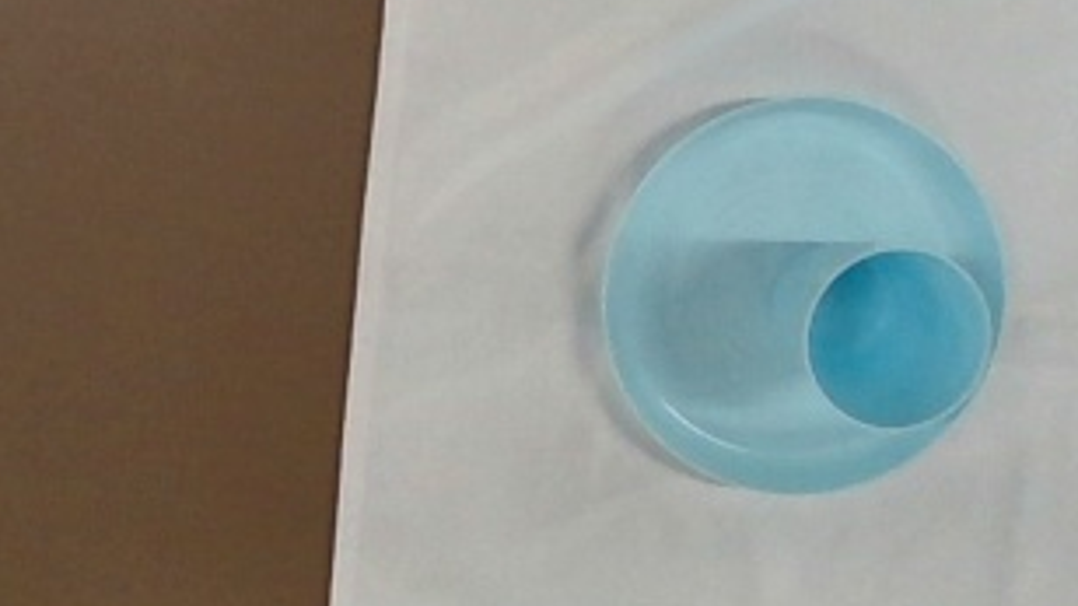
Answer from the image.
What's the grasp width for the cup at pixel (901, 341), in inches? About 2.8 inches, judging by the image.
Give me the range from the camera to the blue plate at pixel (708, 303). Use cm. It's roughly 63.4 centimeters from the lens.
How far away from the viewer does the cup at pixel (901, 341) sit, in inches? Somewhere near 23.0 inches.
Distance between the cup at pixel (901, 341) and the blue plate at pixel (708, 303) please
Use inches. It comes to 3.5 inches.
